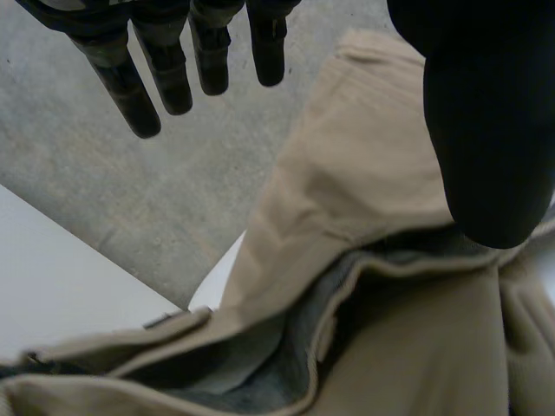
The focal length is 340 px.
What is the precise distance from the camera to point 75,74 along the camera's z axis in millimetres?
408

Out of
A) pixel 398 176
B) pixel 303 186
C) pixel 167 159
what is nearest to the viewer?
pixel 398 176

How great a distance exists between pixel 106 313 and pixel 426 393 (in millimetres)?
313

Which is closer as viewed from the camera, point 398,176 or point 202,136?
point 398,176

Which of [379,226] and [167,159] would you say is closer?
[379,226]

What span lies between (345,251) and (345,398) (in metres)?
0.045

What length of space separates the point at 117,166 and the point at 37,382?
379 millimetres

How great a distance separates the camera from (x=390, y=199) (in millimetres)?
176

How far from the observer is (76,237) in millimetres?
416

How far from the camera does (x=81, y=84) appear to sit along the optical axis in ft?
1.350

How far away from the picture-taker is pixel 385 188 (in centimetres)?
18.1

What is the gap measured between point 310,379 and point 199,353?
4.2 cm

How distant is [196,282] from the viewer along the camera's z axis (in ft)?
1.595

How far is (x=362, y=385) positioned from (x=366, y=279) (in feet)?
0.099

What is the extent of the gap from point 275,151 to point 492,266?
0.406 meters

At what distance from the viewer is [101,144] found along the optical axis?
1.399 ft

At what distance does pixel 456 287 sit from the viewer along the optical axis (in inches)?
4.05

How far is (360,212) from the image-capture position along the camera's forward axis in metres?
0.186

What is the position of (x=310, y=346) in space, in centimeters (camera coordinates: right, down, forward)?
(1.0, 4.1, 10.3)

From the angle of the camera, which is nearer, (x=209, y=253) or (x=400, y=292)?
(x=400, y=292)

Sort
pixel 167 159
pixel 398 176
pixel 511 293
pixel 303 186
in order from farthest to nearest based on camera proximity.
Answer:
pixel 167 159 → pixel 303 186 → pixel 398 176 → pixel 511 293

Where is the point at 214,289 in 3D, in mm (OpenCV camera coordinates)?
(-81, 100, 435)

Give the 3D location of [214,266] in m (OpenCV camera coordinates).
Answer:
(-0.092, 0.080, 0.490)
